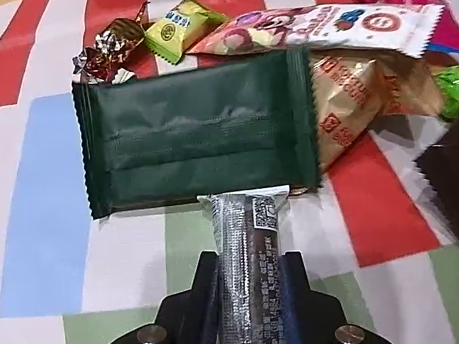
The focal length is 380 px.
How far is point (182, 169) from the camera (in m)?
0.137
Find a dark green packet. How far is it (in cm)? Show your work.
Position in the image: (195, 133)
Opposite edges: (83, 149), (315, 116)
Apparent size = sqrt((315 - 83)^2 + (149 - 116)^2) = 234 px
Physical size: about 8.7 cm
Depth = focal length * physical size / apparent size = 380 * 8.7 / 234 = 14.1 cm
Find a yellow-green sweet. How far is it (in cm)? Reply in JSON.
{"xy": [183, 30], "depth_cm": 18.7}
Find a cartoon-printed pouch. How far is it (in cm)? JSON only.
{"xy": [335, 27], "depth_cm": 13.7}
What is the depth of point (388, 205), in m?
0.148
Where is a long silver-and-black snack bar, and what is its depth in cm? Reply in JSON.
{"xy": [253, 291], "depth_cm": 11.0}
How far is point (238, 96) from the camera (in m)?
0.141
